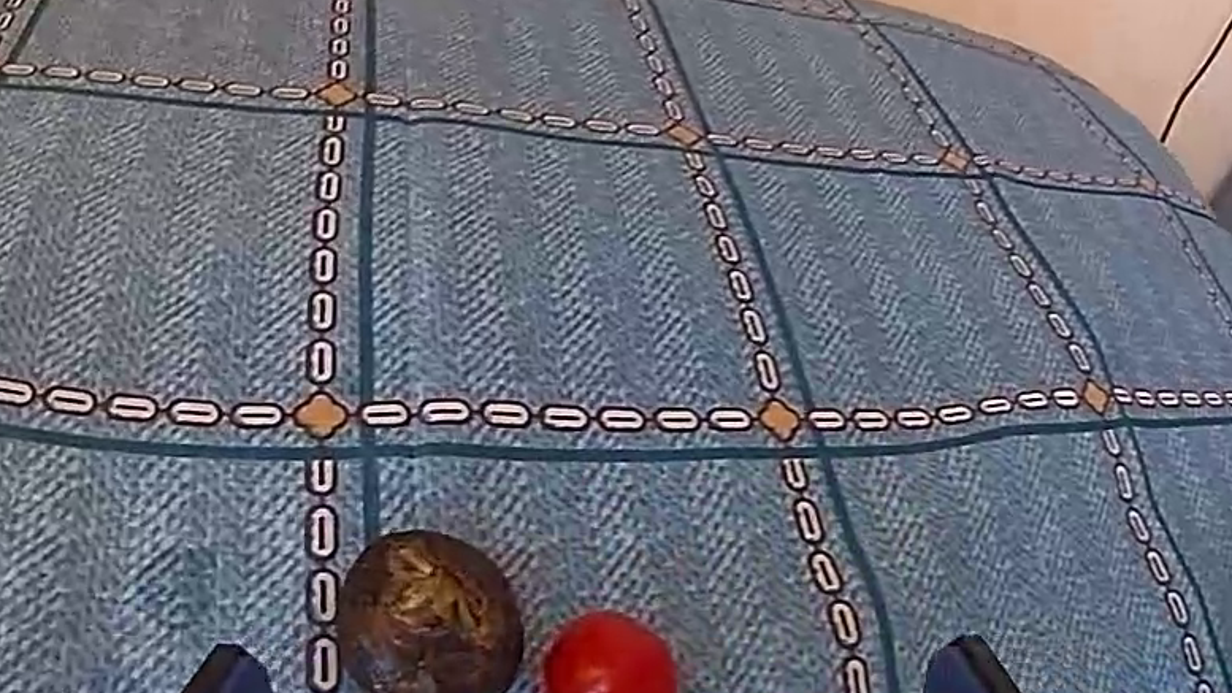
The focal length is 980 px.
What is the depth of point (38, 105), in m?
0.26
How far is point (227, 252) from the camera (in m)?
0.25
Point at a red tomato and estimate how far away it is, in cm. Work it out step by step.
Location: (608, 676)
Edge pixels: (539, 680), (679, 680)
Apparent size = 679 - 539 = 140 px
Actual size ≈ 2.9 cm
Depth = focal length · actual size / apparent size = 980 · 2.9 / 140 = 20.3 cm
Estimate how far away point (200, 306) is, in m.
0.24
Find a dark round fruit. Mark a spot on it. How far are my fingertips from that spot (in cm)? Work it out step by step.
Where the fingertips would meet: at (594, 643), depth ≈ 13.1 cm
Dark round fruit: at (432, 625), depth ≈ 18.8 cm
Forward = object depth - fingertip depth = 18.8 - 13.1 = 5.7 cm
Right of the fingertips ≈ -3.2 cm
Down from the fingertips ≈ 1.2 cm
Distance = √(forward² + right² + down²) = √(5.7² + (-3.2)² + 1.2²) = 6.6 cm
